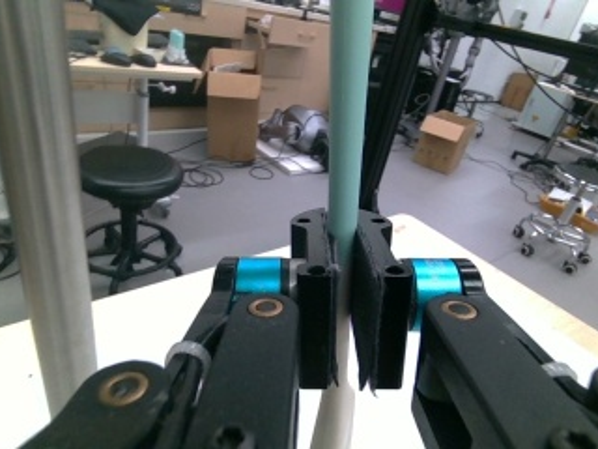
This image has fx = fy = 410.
**Depth of the point at <275, 217> from the viewer? Measure in feet. Roughly is fine.**
Around 6 feet

**Would you say the point at <284, 182> is behind the upright pole @ <30, 188>, depth-wise, from the camera's view? Write 1 for yes and 0 for no.**
1

